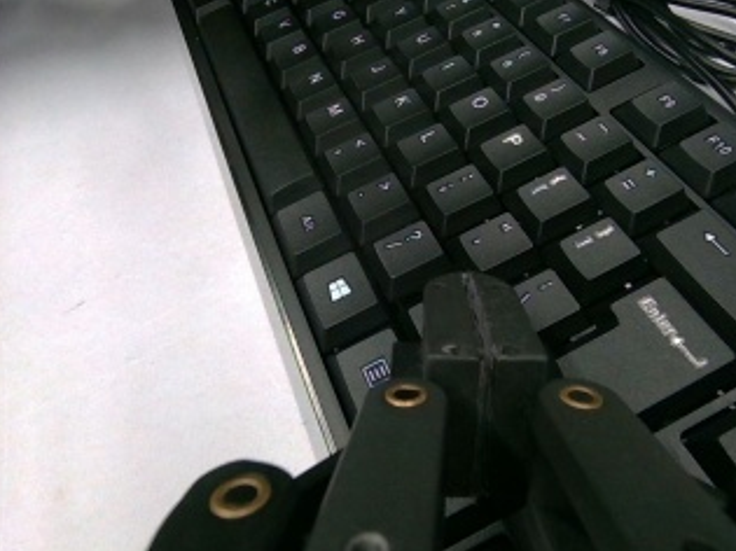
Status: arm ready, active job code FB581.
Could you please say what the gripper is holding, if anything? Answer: The gripper doesn't appear to be holding anything, as its jaws are closed together.
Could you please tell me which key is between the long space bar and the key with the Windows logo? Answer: The Alt key
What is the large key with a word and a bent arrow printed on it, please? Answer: It is the Enter key.
How far does the Enter key at x=667, y=335 lie from the point of view of this shot? I need it in cm. Answer: 9.8 centimetres.
how far away is the surface at x=181, y=113 from the camera in this shot
I need it in cm. Answer: 20.8 centimetres.
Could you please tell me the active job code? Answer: The active job code is FB581.
